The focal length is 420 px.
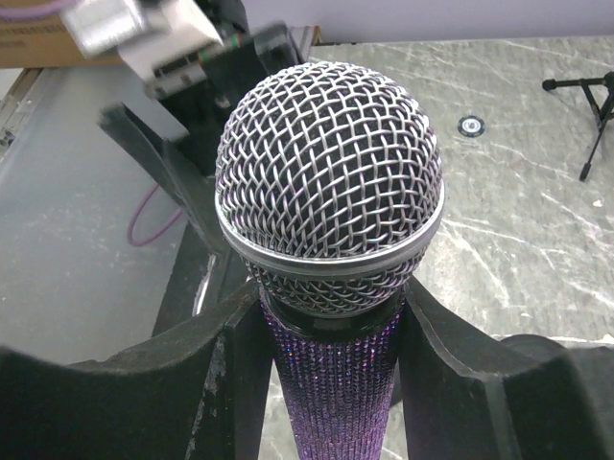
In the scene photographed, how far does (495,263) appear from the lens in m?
0.491

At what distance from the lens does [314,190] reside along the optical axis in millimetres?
78

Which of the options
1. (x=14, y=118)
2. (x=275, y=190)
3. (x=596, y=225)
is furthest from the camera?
(x=14, y=118)

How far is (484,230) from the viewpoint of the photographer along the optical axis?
514mm

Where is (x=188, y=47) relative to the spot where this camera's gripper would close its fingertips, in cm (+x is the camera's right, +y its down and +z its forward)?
(-8.2, -13.0, 11.3)

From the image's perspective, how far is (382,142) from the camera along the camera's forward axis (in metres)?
0.079

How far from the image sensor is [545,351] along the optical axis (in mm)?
415

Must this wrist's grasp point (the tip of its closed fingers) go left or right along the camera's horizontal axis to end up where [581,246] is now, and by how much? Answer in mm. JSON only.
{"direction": "right", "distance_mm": 327}

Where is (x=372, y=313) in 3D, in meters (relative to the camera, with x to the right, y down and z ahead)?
(0.017, 0.021, 0.103)

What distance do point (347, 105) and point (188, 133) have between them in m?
0.264

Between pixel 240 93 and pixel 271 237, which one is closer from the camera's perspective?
pixel 271 237

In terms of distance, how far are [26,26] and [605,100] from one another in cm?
95.7

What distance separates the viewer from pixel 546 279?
0.467 m

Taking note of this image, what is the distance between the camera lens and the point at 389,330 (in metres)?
0.108

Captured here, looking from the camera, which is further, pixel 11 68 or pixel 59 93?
pixel 11 68

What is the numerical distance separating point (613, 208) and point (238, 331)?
0.568m

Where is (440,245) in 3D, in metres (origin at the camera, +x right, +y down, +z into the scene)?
(0.172, 0.020, 0.518)

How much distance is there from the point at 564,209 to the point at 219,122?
0.441m

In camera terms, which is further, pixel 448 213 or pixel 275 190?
pixel 448 213

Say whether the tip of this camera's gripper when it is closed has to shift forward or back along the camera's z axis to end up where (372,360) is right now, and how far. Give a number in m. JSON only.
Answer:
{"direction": "back", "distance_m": 0.037}

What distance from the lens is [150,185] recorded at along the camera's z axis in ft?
2.187

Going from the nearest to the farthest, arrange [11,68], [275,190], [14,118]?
[275,190] → [14,118] → [11,68]

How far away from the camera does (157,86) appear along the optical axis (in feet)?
0.922

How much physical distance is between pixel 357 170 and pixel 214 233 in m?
0.258

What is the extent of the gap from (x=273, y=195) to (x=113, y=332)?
0.550 metres

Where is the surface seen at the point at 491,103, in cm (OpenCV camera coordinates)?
(28.4, -19.5, 61.0)

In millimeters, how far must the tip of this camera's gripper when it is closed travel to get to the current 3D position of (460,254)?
401
